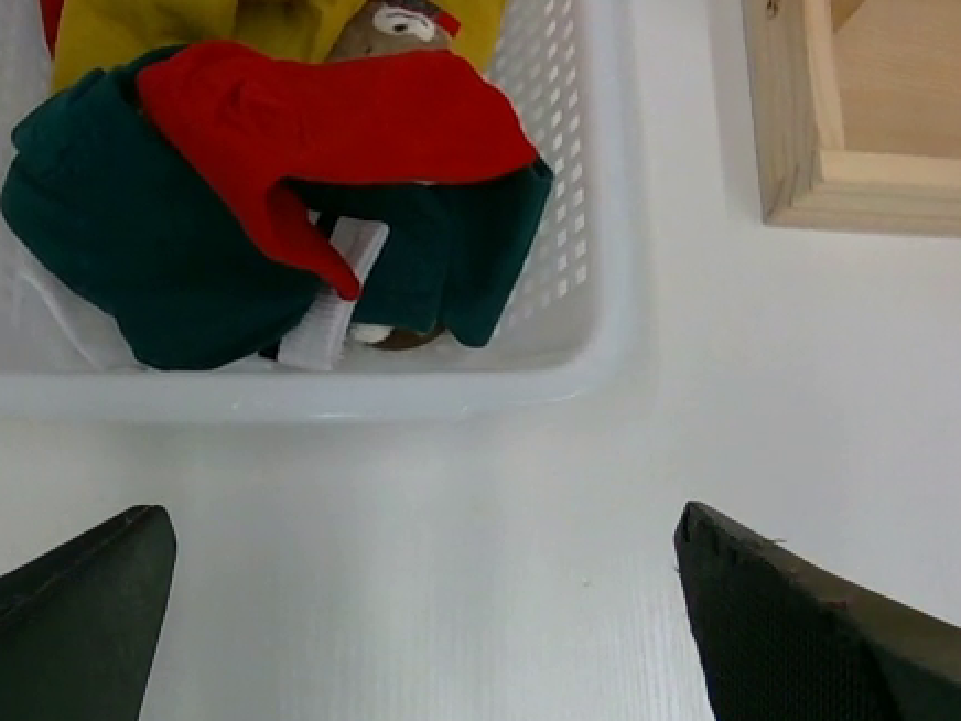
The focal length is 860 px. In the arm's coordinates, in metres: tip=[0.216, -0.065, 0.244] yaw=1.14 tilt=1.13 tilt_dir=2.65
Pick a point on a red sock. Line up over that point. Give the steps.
Red sock: at (254, 122)
Going straight down, the gripper lands at: (355, 593)
Offset right in the image ≈ -0.040 m
Offset up in the image ≈ 0.138 m
Image right, in the arm's axes = (cos(yaw), sin(yaw)) = (cos(1.14), sin(1.14)) = (0.418, 0.909)
Image up, in the arm's axes = (-sin(yaw), cos(yaw)) = (-0.909, 0.418)
Move = offset right · image right + offset up · image up = -0.040 · (0.418, 0.909) + 0.138 · (-0.909, 0.418) = (-0.142, 0.021) m
Goal = tip + move = (0.216, -0.065) + (-0.142, 0.021) = (0.074, -0.044) m
Length of the move = √((-0.142)² + 0.021²) = 0.144 m
Already lined up (within 0.02 m)? 0.144 ≥ 0.02, so no
